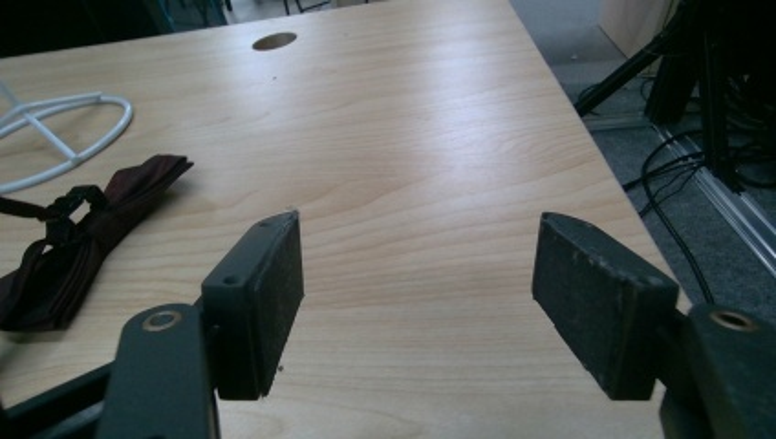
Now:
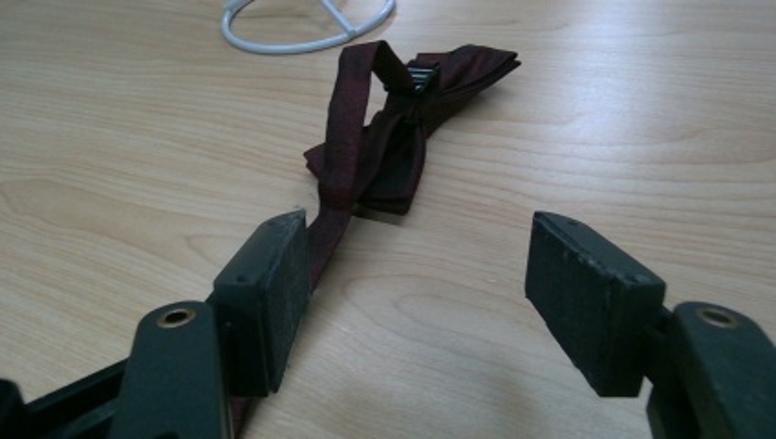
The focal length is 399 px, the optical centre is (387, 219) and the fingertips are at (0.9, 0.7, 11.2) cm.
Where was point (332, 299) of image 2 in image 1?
out of view
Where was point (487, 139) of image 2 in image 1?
[166, 236]
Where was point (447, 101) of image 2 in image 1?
[122, 212]
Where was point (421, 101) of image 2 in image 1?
[86, 221]
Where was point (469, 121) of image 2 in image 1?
[156, 222]
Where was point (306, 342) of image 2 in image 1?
out of view
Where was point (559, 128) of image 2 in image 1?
[227, 211]
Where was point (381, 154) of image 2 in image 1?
[22, 284]
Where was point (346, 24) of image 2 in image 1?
[70, 152]
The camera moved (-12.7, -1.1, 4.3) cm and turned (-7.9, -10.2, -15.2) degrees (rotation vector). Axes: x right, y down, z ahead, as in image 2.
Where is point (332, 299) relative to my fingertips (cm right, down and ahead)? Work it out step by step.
In image 1: out of view, so can't triangulate
Estimated depth ≈ 14.7 cm
Right of the camera = (x − centre x) × depth ÷ focal length = (332 − 387) × 14.7 ÷ 399 = -2.0 cm
Down from the camera = (y − centre y) × depth ÷ focal length = (299 − 219) × 14.7 ÷ 399 = 2.9 cm
Offset = (right, down, depth) − fingertips = (-2.0, 2.9, 14.7) − (0.9, 0.7, 11.2) = (-2.9, 2.2, 3.5) cm
Between the fingers? no
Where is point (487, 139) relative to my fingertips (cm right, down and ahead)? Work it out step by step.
In image 1: (166, 236)
Lens distortion: small
With the camera's turn undone = (166, 236) rotated by (7.9, 10.2, 15.2) degrees = (259, 136)
Parallax in x = 259 − 487 = -228 px
Pixels from centre = 259 − 387 = -128 px
Depth = (focal length × move right − pixels from centre × move ahead) ÷ parallax = (399 × (-12.7) − (-128) × 4.3) ÷ (-228) = (-5067.3 − (-550.4)) ÷ (-228) = -4516.9 ÷ (-228) = 19.8 cm
Right of the camera = (x − centre x) × depth ÷ focal length = (487 − 387) × 19.8 ÷ 399 = 5.0 cm
Down from the camera = (y − centre y) × depth ÷ focal length = (139 − 219) × 19.8 ÷ 399 = -4.0 cm
Offset = (right, down, depth) − fingertips = (5.0, -4.0, 19.8) − (0.9, 0.7, 11.2) = (4.1, -4.7, 8.6) cm
Between the fingers? no
